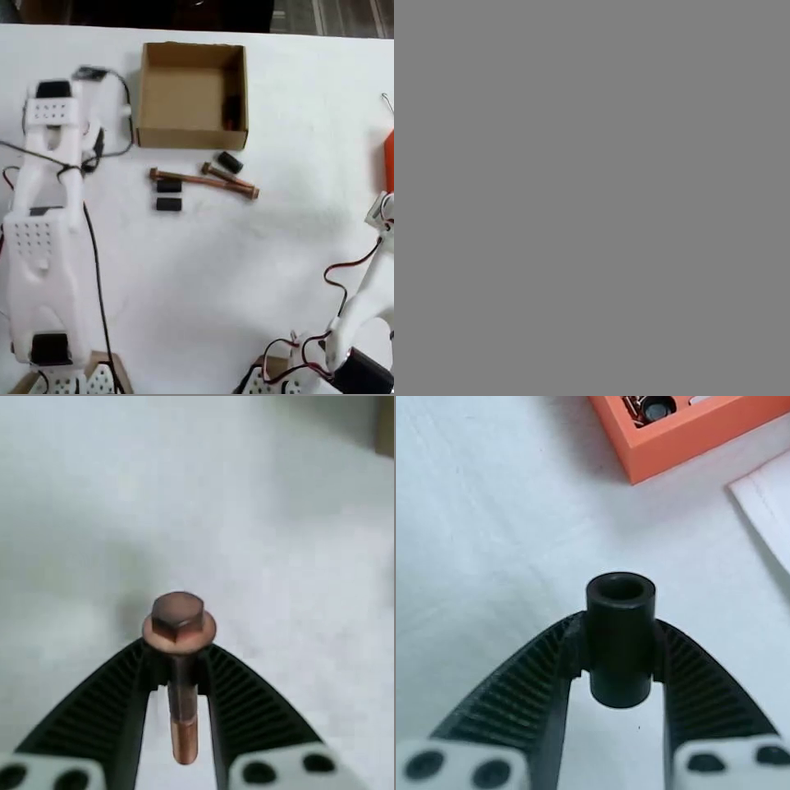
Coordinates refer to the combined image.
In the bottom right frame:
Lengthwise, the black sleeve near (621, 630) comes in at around 44 millimetres.
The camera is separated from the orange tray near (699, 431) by 161 millimetres.
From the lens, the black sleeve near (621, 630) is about 118 millimetres away.
